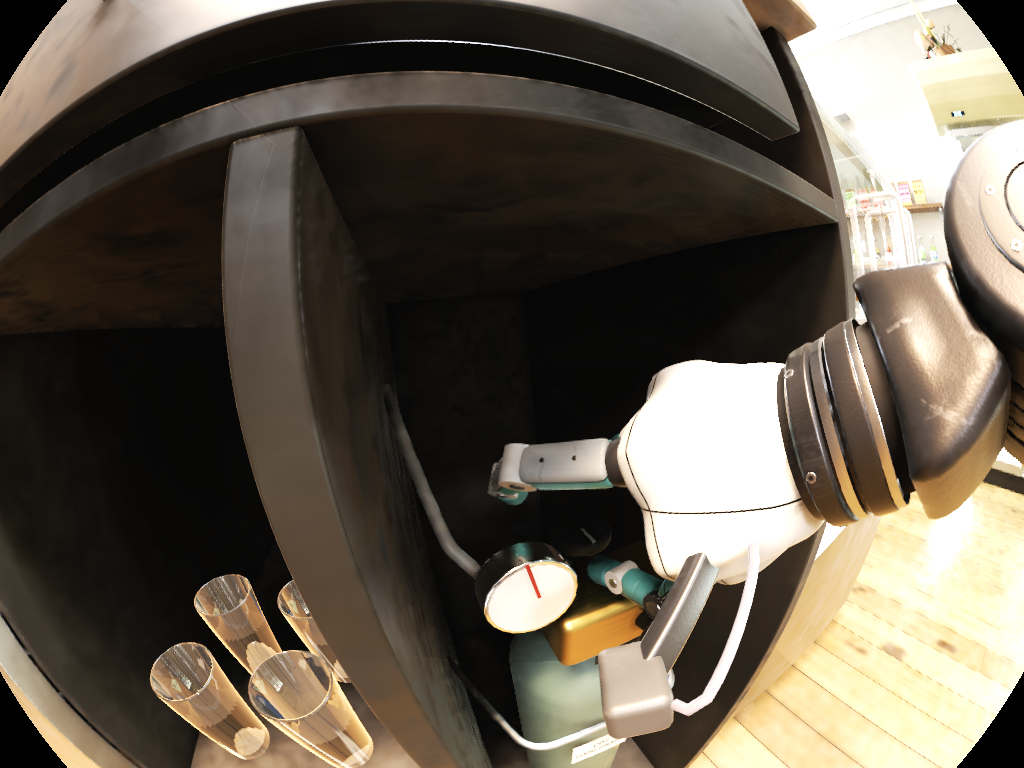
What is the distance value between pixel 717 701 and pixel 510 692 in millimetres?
501

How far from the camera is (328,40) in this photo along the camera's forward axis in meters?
0.050

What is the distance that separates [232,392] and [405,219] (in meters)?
0.530

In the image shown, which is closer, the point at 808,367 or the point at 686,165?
the point at 808,367

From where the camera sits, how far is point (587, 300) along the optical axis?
44.9 centimetres

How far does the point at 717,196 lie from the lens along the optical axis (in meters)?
0.130

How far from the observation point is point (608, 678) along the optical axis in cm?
6.8

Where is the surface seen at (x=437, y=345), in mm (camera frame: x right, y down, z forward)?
(-136, -70, 633)

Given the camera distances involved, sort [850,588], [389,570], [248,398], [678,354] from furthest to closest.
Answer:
[850,588] → [678,354] → [389,570] → [248,398]

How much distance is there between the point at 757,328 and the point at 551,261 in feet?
0.641

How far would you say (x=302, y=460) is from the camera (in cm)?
6.9

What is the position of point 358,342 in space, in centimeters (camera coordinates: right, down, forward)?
(-7.5, -2.0, 16.2)

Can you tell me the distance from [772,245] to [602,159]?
0.567 ft

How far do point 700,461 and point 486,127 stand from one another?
0.371 feet

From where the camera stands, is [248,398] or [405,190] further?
[405,190]

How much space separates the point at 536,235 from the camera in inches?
8.43

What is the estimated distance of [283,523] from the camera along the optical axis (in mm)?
69

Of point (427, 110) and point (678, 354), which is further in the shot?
point (678, 354)

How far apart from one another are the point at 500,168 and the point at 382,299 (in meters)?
0.396

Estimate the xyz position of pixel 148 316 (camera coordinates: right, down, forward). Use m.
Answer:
(-0.332, -0.062, 0.196)

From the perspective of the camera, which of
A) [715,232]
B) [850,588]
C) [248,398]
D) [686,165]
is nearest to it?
[248,398]

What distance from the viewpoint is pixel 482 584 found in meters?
0.166

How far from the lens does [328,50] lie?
64 millimetres
